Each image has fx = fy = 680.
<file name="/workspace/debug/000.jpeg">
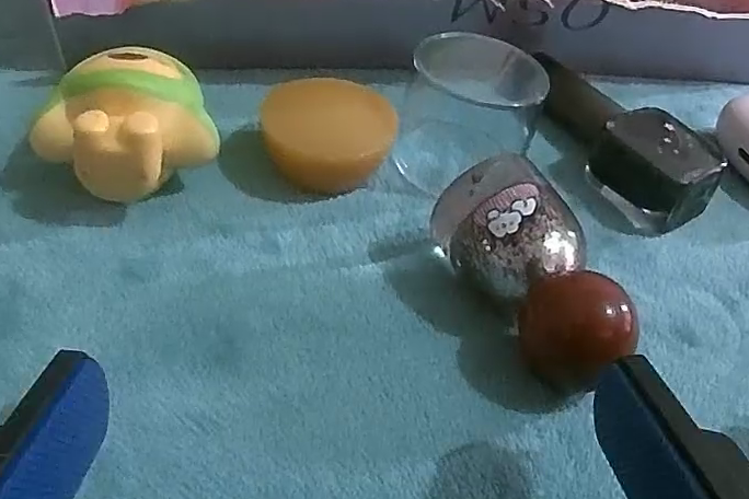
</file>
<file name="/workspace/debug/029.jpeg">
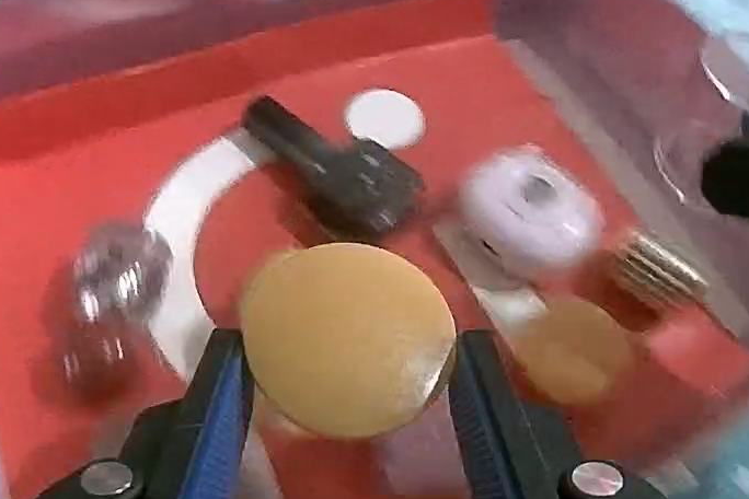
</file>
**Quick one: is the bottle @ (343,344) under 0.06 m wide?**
Yes.

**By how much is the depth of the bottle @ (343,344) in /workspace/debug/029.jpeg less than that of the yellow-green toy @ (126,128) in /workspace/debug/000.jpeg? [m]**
0.034

